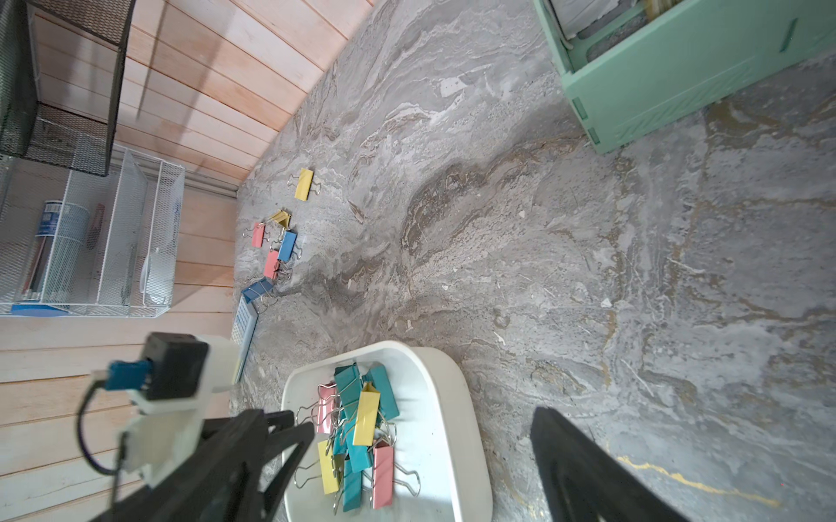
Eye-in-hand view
[INFO] fingertip-to-pink clip near (384,452) lateral offset: left 0.7 inches
[INFO] the pink clip near (384,452) depth from viewpoint: 12.0 inches
